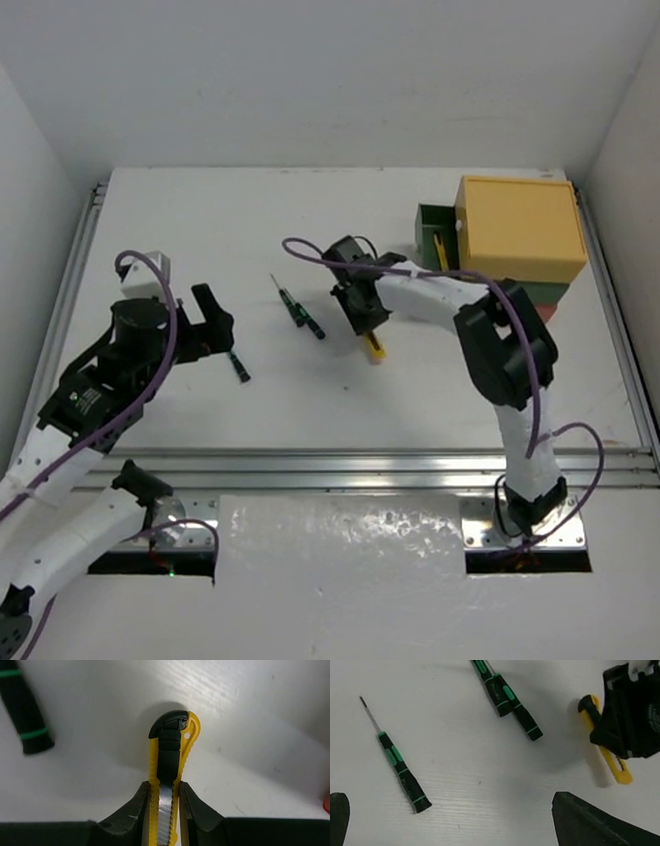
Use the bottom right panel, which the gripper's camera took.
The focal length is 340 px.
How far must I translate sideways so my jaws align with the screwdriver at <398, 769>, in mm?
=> 64 millimeters left.
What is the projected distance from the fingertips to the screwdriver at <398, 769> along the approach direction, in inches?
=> Approx. 5.7 inches.
